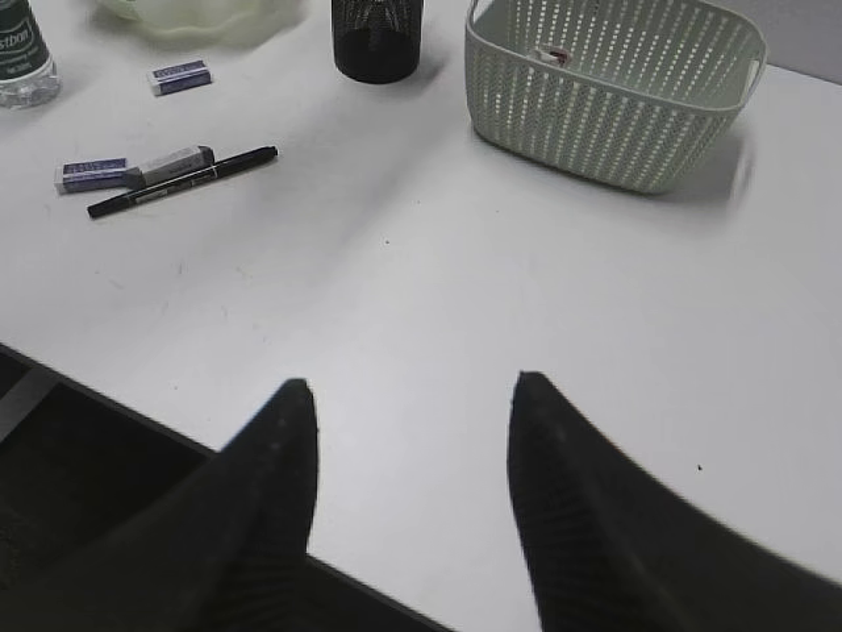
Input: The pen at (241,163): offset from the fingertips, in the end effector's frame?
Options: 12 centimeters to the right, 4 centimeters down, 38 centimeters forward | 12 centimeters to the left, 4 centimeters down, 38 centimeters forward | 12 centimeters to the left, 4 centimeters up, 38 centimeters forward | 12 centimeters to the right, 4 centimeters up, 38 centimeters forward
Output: 12 centimeters to the left, 4 centimeters down, 38 centimeters forward
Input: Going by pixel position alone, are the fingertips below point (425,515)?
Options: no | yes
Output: no
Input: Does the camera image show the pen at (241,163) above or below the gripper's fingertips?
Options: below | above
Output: above
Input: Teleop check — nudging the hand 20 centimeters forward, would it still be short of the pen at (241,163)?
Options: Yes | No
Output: Yes
